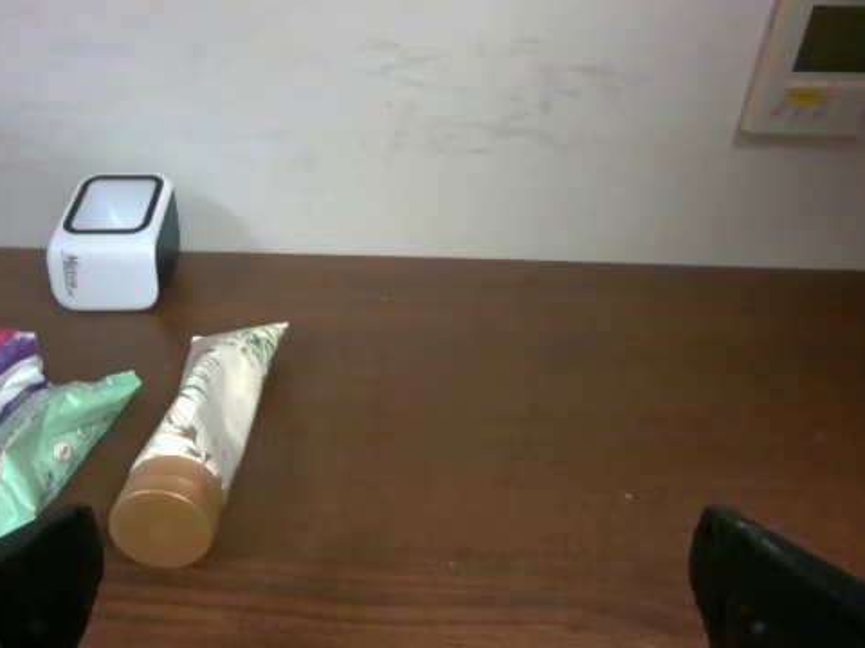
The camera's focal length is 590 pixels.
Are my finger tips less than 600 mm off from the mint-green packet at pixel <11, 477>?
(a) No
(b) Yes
b
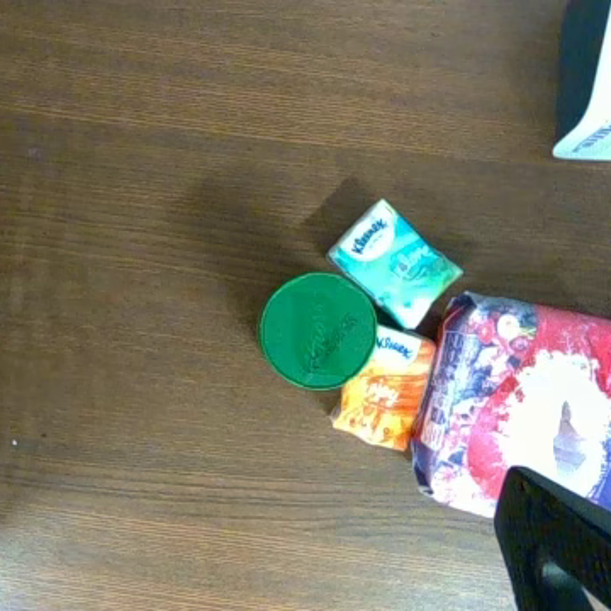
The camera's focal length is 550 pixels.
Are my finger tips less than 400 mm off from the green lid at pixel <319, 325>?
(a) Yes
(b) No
a
